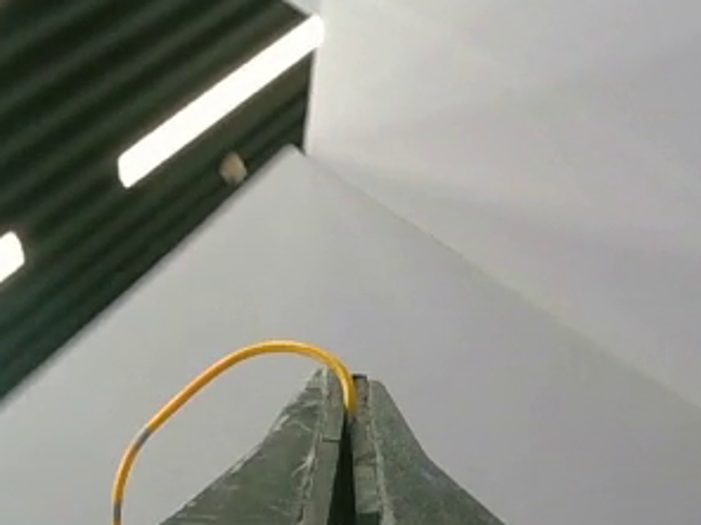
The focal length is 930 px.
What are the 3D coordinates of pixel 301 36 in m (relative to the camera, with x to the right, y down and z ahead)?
(-0.186, -0.872, 3.609)

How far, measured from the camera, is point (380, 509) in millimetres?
88

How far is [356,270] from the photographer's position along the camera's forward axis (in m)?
0.961

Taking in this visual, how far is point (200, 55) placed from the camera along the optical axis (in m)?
3.079

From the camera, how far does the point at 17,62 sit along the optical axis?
2.373m

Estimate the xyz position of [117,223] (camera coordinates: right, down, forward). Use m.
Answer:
(-0.802, -0.134, 3.209)

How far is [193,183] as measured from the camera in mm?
3508

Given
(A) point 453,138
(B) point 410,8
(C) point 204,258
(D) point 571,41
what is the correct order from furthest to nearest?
(C) point 204,258, (A) point 453,138, (B) point 410,8, (D) point 571,41

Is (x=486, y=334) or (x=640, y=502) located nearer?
(x=640, y=502)

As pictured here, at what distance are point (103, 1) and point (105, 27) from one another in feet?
0.328

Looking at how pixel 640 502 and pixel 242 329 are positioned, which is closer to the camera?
pixel 640 502

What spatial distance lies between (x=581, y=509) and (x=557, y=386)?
12.5 cm

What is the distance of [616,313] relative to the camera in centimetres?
89.4

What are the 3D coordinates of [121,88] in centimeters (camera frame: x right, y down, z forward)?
(-68.8, -52.3, 281.2)

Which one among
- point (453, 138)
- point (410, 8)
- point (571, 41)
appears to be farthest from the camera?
point (453, 138)

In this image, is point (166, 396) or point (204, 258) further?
point (204, 258)

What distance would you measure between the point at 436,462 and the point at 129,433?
0.279 metres

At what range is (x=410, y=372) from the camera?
89.8 centimetres

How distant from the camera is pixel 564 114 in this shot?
31.14 inches

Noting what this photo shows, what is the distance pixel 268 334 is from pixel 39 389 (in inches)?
8.56

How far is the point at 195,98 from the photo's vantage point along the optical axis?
10.515 ft

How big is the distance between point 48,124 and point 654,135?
218.8 centimetres

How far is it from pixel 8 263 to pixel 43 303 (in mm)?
306
